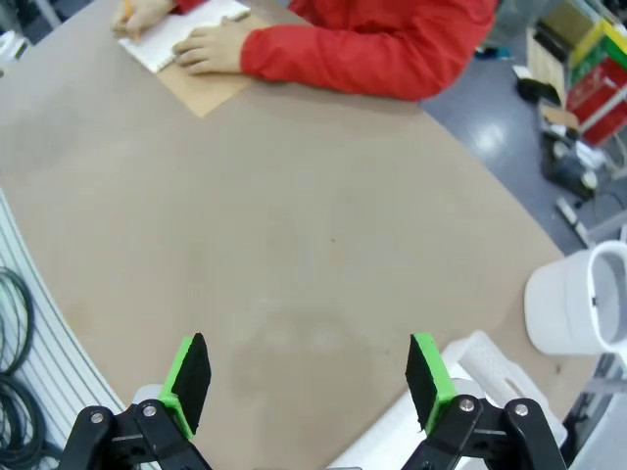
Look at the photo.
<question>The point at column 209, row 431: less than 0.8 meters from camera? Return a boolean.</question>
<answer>true</answer>
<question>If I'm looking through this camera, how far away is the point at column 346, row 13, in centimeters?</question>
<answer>55.5 centimeters</answer>
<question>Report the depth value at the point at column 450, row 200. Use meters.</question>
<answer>0.470 meters</answer>
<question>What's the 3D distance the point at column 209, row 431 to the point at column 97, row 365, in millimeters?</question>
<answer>168 millimeters</answer>
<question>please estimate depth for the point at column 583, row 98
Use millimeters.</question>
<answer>1483 millimeters</answer>
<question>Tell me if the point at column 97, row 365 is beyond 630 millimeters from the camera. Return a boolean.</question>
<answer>false</answer>
